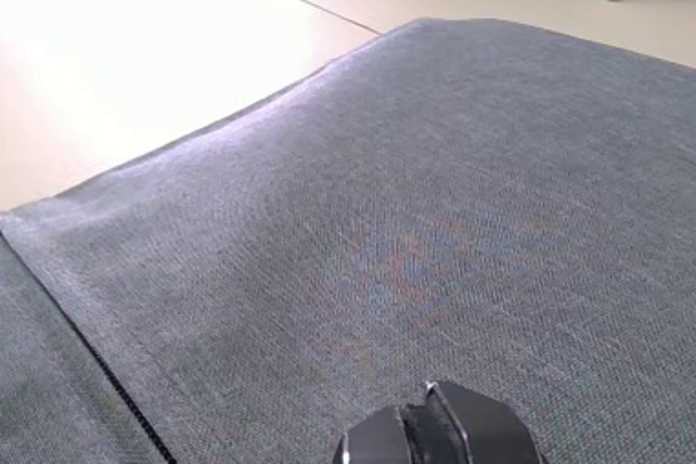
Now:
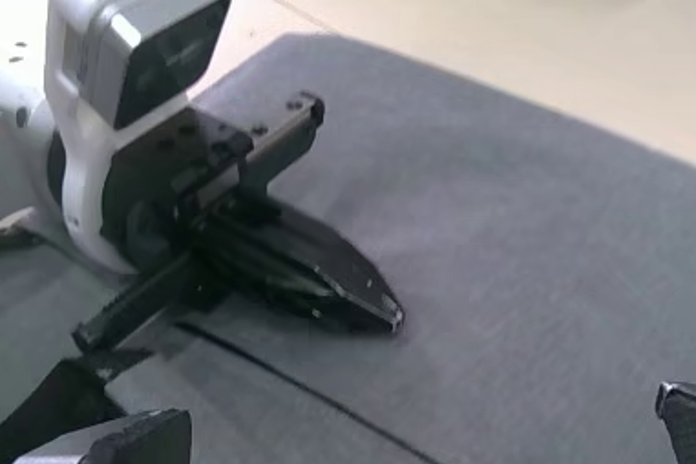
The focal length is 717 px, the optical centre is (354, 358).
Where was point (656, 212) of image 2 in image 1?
out of view
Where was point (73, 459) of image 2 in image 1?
on the gripper
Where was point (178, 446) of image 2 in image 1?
on the gripper
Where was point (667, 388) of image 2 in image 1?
on the gripper
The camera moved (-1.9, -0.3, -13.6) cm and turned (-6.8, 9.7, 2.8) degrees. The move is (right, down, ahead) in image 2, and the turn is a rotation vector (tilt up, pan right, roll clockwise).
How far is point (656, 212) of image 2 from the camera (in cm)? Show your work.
In image 1: out of view, so can't triangulate
Depth ≈ 30.9 cm
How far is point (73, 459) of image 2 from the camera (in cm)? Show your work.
In image 1: it moves with the camera, so can't triangulate
Depth ≈ 7.3 cm
